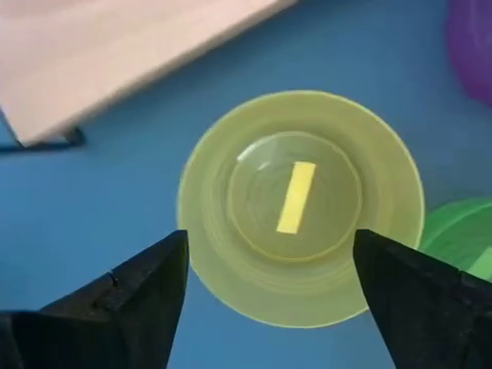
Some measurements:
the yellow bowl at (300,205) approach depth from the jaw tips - 9 centimetres.
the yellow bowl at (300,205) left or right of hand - Right.
